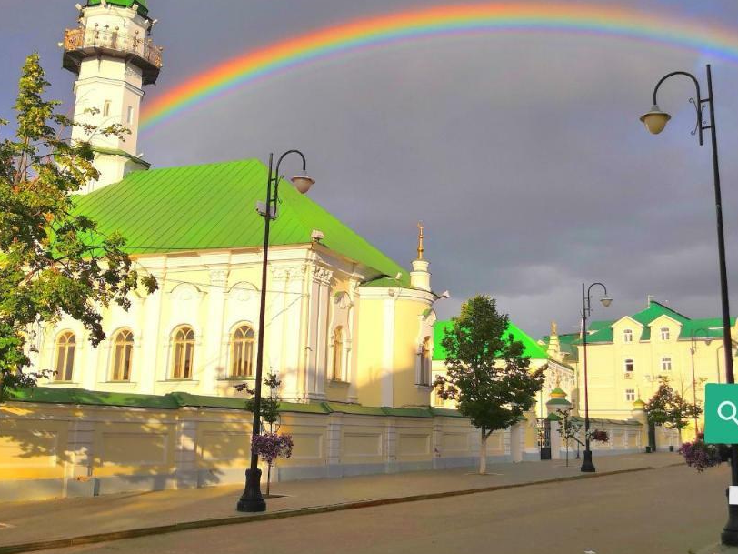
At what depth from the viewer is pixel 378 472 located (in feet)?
120

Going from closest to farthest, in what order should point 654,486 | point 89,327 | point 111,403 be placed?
point 89,327
point 111,403
point 654,486

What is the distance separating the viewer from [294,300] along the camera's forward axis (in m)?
38.7

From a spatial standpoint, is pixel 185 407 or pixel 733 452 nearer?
pixel 733 452

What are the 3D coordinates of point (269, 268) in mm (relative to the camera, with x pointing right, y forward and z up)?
(-4837, 39947, 416)

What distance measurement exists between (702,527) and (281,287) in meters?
25.1

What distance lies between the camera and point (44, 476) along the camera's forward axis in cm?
2276

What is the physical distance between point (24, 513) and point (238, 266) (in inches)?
862

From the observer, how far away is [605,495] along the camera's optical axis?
26917mm

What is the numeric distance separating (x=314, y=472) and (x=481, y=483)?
6586 millimetres

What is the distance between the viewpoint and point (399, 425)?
38625 millimetres

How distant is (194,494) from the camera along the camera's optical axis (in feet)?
82.1

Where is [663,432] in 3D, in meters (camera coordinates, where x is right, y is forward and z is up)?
(28.94, 78.26, -15.31)

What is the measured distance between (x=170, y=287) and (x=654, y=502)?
26.7m

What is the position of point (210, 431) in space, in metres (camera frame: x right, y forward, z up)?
(-5.41, 28.37, -5.29)

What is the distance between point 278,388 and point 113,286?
18392 mm

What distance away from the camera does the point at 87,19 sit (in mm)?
55304

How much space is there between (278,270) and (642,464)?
2707 cm

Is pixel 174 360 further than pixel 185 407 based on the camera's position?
Yes

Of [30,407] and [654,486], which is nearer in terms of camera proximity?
[30,407]

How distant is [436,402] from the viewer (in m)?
67.0

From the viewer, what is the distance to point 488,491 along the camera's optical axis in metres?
29.3

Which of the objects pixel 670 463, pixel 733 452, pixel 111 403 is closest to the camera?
pixel 733 452
